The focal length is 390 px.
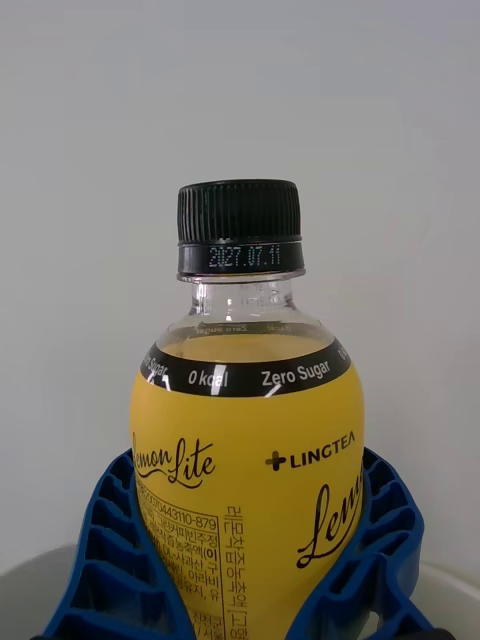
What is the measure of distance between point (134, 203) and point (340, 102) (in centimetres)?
17.3

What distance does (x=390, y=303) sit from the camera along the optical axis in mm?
256

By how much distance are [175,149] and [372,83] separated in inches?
5.85

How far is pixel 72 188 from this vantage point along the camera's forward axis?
1.084ft

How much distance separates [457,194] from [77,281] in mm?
304

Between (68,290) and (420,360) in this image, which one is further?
(68,290)

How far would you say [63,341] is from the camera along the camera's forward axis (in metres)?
0.36

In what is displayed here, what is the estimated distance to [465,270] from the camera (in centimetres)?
24.8

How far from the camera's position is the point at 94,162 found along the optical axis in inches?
12.67

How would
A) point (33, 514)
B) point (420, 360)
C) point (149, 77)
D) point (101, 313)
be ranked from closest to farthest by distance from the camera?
point (420, 360) → point (149, 77) → point (101, 313) → point (33, 514)

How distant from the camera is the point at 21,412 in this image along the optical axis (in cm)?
38.7

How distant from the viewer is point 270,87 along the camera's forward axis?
0.28m

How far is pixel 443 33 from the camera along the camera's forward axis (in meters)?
0.26

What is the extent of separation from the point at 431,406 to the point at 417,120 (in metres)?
0.19

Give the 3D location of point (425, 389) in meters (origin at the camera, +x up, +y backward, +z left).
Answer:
(-0.044, -0.252, -0.121)

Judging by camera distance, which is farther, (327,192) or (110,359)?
(110,359)

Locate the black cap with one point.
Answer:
[238,229]

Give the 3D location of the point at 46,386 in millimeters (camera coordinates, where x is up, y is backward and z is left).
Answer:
(-63, -375, 185)
